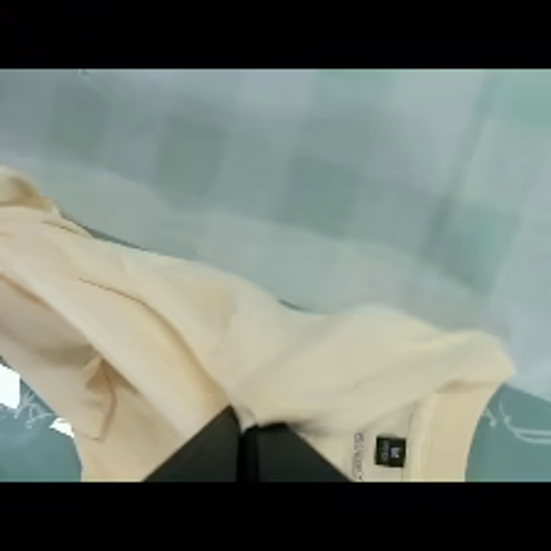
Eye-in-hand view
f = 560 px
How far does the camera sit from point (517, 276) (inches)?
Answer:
10.8 in
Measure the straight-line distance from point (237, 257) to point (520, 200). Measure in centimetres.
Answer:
14.9 cm
